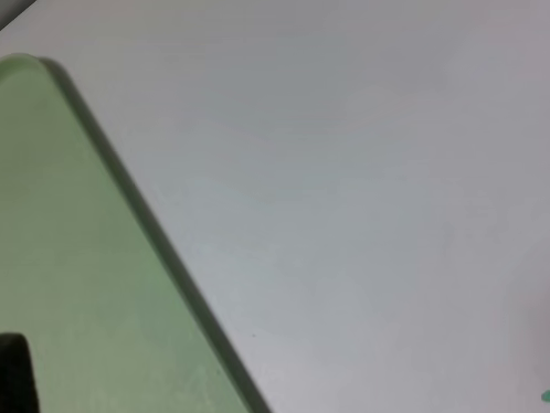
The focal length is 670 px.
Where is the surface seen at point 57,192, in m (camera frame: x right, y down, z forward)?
(-0.155, -0.010, 0.482)

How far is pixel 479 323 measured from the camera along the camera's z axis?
36.0cm

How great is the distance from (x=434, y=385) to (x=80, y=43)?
1.145 ft

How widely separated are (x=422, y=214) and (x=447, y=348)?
0.075 meters

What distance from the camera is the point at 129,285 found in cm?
44.3

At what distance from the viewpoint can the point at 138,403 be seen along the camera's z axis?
0.421m

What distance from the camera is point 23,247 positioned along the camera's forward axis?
1.581ft

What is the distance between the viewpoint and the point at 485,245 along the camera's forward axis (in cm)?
36.7

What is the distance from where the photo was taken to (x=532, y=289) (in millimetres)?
354

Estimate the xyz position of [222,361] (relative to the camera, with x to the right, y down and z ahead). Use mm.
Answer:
(-32, 93, 406)

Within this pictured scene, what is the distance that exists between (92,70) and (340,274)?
0.245 metres

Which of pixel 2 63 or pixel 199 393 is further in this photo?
pixel 2 63

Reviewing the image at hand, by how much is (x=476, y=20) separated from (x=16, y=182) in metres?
0.338

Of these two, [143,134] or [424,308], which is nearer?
[424,308]

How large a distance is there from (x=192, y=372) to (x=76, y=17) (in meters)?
0.284

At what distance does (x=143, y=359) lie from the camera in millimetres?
426

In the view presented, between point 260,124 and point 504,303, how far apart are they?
0.184 m

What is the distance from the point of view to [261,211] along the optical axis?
421 millimetres

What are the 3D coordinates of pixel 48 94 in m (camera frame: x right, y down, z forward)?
(-0.170, -0.084, 0.506)

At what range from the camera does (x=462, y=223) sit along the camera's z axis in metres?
0.375

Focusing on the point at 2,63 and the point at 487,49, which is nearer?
the point at 487,49
